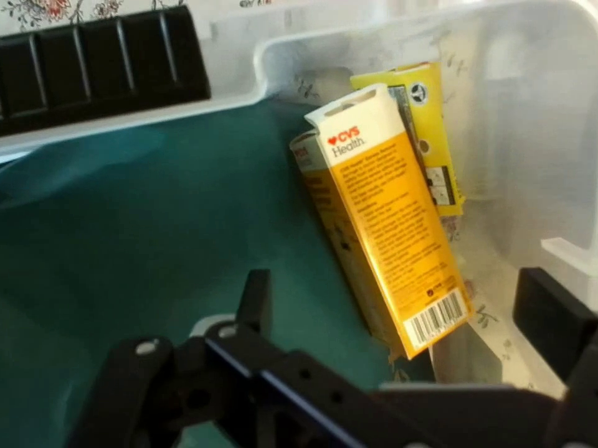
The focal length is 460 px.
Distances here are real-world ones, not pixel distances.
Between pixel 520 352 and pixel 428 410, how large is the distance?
202 mm

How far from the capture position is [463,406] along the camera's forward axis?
0.089 meters

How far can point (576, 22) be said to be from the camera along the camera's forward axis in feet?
0.462

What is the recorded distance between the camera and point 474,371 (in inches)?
11.69

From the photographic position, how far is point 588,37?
142mm

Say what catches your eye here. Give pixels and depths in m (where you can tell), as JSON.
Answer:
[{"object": "flatter yellow package", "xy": [433, 137], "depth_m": 0.230}, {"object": "dark green bag", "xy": [128, 248]}]

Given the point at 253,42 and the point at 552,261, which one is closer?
the point at 253,42

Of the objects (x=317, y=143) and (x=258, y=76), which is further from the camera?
(x=317, y=143)

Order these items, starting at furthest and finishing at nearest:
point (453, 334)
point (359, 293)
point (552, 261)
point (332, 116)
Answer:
1. point (453, 334)
2. point (359, 293)
3. point (332, 116)
4. point (552, 261)

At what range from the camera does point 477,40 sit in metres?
0.364

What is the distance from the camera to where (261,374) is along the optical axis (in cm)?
9.2

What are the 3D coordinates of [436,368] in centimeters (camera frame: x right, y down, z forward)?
(10.7, 11.2, 35.1)

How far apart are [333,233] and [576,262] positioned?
12.0cm

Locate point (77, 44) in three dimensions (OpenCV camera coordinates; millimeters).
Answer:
(-55, -45, 116)

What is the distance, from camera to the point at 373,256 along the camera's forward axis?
9.11 inches

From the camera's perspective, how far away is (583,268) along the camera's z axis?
0.571ft

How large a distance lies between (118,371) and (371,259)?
0.502ft

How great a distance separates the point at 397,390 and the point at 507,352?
200 millimetres
